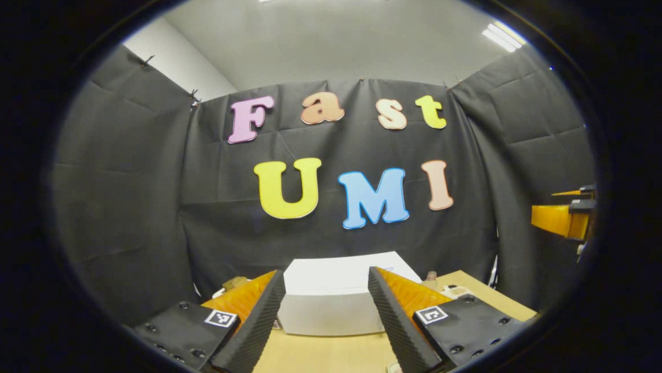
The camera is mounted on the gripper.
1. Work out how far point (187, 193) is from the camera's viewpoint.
77.8 centimeters
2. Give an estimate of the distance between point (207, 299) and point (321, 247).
82.6 centimeters
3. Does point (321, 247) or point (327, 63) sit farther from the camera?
point (327, 63)
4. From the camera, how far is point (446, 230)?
85.9 centimeters
